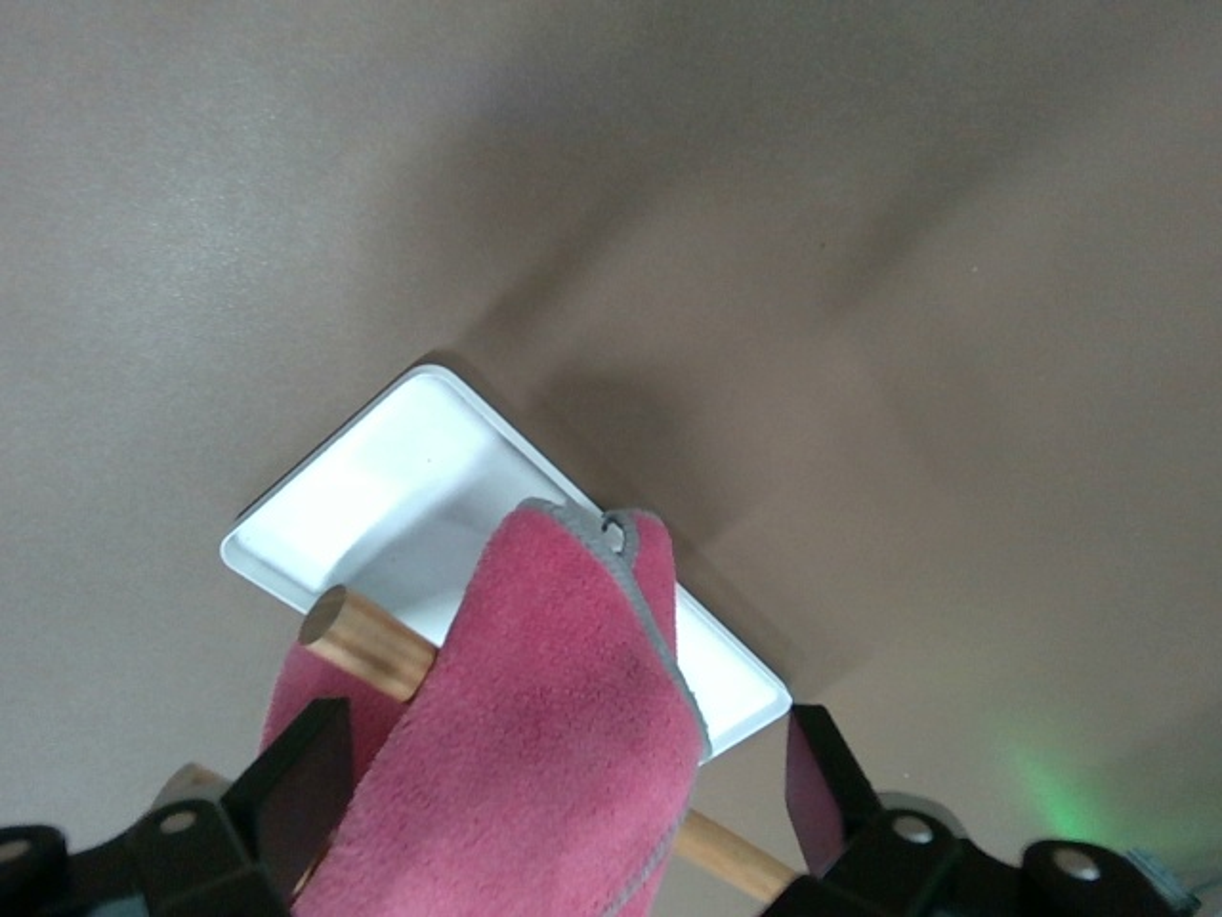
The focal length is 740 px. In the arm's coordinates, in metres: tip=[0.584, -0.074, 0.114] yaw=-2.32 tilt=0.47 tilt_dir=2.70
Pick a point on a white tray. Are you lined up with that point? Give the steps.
White tray: at (388, 514)
Spot straight below the gripper: (561, 681)
Gap right in the picture ≈ -0.052 m
Gap up in the picture ≈ -0.009 m (measured in the arm's xy plane; from this camera angle, the point appears above the landing spot)
Picture right, in the arm's axes = (cos(yaw), sin(yaw)) = (cos(-2.32), sin(-2.32)) = (-0.681, -0.732)
Picture up, in the arm's axes = (-sin(yaw), cos(yaw)) = (0.732, -0.681)
Move = gap right × picture right + gap up × picture up = -0.052 × (-0.681, -0.732) + (-0.009) × (0.732, -0.681) = (0.029, 0.044) m
New position = tip + move = (0.584, -0.074) + (0.029, 0.044) = (0.613, -0.030) m
Distance to move = √(0.029² + 0.044²) = 0.053 m
Lined up (within 0.02 m)? 0.053 ≥ 0.02, so no
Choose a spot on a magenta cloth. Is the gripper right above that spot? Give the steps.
Magenta cloth: at (527, 788)
Spot straight below the gripper: (561, 681)
Gap right in the picture ≈ -0.011 m
Gap up in the picture ≈ -0.017 m
Picture right, in the arm's axes = (cos(yaw), sin(yaw)) = (cos(-2.32), sin(-2.32)) = (-0.681, -0.732)
Picture up, in the arm's axes = (-sin(yaw), cos(yaw)) = (0.732, -0.681)
Move = gap right × picture right + gap up × picture up = -0.011 × (-0.681, -0.732) + (-0.017) × (0.732, -0.681) = (-0.005, 0.020) m
New position = tip + move = (0.584, -0.074) + (-0.005, 0.020) = (0.579, -0.054) m
Distance to move = √((-0.005)² + 0.020²) = 0.021 m
Lined up (within 0.02 m)? 0.021 ≥ 0.02, so no
